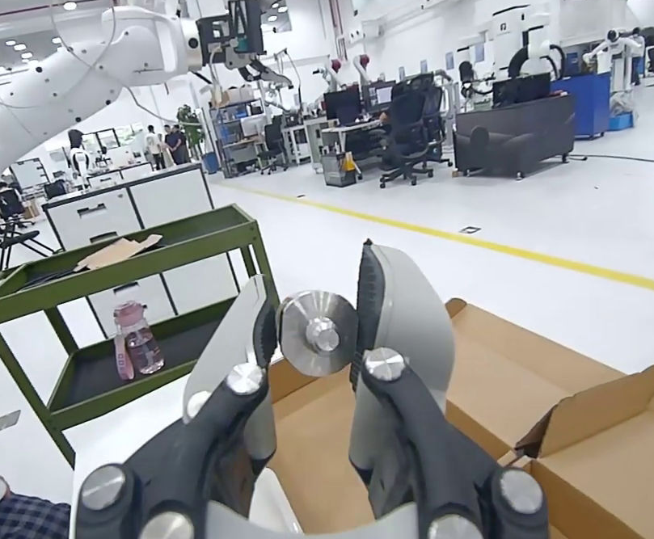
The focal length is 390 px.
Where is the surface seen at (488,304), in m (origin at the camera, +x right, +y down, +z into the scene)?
(0.732, 0.162, 1.765)

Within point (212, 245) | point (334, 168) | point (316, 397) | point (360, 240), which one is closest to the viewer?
point (316, 397)

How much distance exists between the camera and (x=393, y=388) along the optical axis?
0.085m

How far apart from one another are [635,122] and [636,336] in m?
5.049

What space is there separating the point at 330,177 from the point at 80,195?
354.6 centimetres

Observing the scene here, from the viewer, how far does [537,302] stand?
1.690m

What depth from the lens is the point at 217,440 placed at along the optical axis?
75 mm

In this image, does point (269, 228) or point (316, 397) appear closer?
point (316, 397)

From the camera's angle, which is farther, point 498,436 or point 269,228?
point 269,228

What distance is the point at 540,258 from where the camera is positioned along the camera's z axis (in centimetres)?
206.9

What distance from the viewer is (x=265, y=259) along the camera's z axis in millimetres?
985

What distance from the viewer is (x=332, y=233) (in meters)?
3.187

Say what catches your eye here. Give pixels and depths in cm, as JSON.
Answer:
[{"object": "round metal disc", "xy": [316, 335], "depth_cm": 11.3}]

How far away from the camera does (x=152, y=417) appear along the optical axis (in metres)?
0.639

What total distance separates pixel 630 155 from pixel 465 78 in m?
1.784

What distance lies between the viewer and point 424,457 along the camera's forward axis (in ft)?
0.229

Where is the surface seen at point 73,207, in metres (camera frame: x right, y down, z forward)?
(-1.108, -0.269, 1.651)

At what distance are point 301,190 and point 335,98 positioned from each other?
3.924 ft
